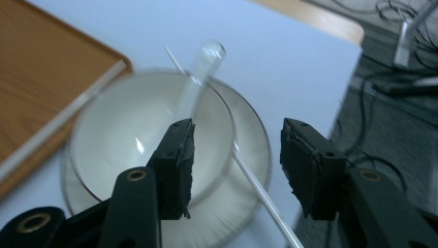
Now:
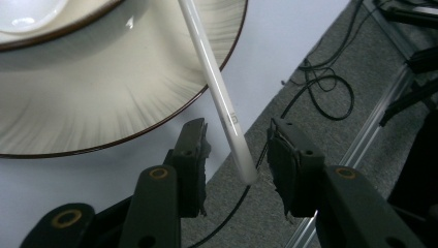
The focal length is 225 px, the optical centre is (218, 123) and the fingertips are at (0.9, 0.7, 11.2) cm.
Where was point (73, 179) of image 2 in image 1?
out of view
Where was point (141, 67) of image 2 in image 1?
[219, 198]
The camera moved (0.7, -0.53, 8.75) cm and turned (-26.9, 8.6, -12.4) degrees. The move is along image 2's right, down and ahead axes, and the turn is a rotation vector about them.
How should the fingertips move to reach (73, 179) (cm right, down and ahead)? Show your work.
Same point in image 1: out of view, so can't triangulate
Estimated depth ≈ 12.0 cm
Right of the camera = (x - centre x) · depth / focal length = (73 - 218) · 12.0 / 225 = -7.7 cm
Down from the camera = (y - centre y) · depth / focal length = (179 - 123) · 12.0 / 225 = 3.0 cm
Offset = (right, down, depth) - fingertips = (-7.7, 3.0, 12.0) - (0.9, 0.7, 11.2) = (-8.6, 2.3, 0.8) cm
Would closing now pinch that exact spot? no
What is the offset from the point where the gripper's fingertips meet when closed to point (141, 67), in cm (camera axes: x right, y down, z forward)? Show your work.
Same point in image 1: (219, 198)
Lens distortion: small
With the camera's turn undone = (219, 198) rotated by (26.9, -8.6, 12.4) degrees = (181, 85)
Shift in x = 181 - 141 = 40 px
Pixels from centre = 181 - 218 = -37 px
Depth = (focal length · move right - pixels from centre · move ahead) / shift = (225 · 0.7 - (-37) · 8.75) / 40 = (157.5 - (-323.75)) / 40 = 481.25 / 40 = 12.0 cm
Right of the camera = (x - centre x) · depth / focal length = (141 - 218) · 12.0 / 225 = -4.1 cm
Down from the camera = (y - centre y) · depth / focal length = (67 - 123) · 12.0 / 225 = -3.0 cm
Offset = (right, down, depth) - fingertips = (-4.1, -3.0, 12.0) - (0.9, 0.7, 11.2) = (-5.0, -3.7, 0.8) cm
Would closing now pinch that exact spot? no
